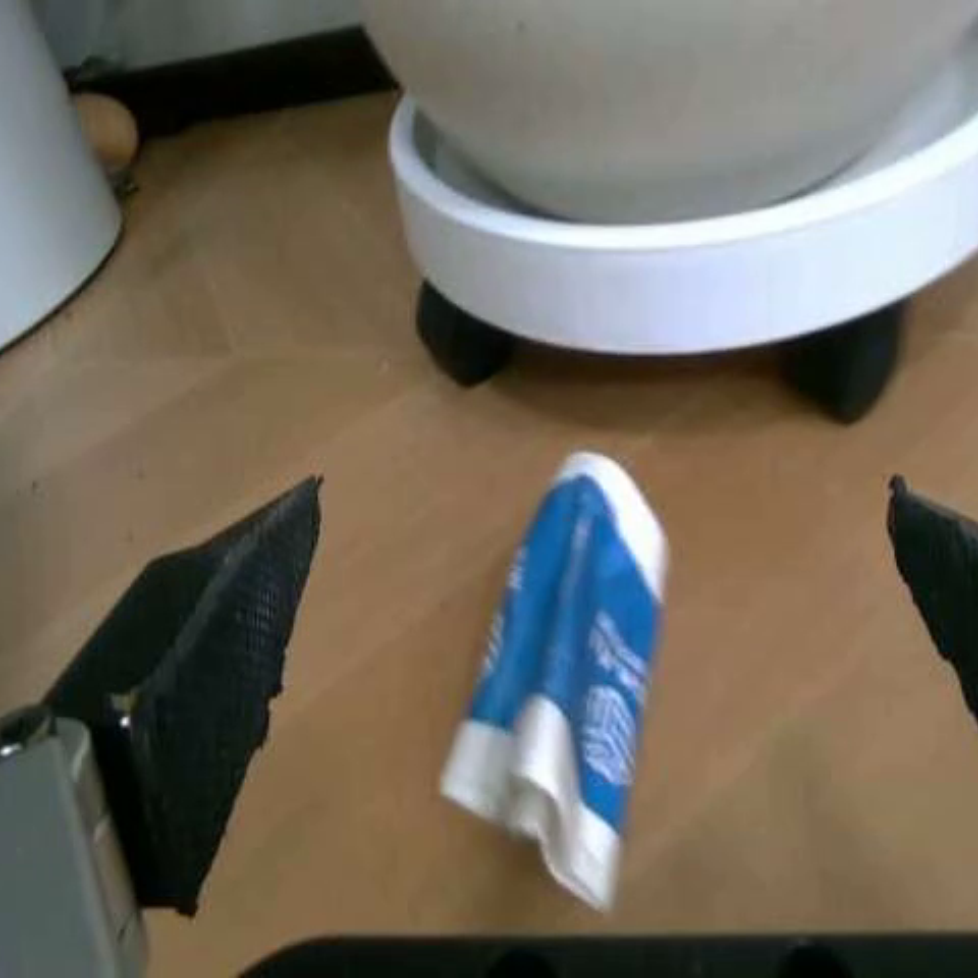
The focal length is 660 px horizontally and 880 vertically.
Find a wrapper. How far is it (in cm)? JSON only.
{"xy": [567, 675], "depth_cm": 24.2}
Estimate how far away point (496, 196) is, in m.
0.386
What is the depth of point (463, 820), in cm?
27.1
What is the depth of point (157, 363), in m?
0.543
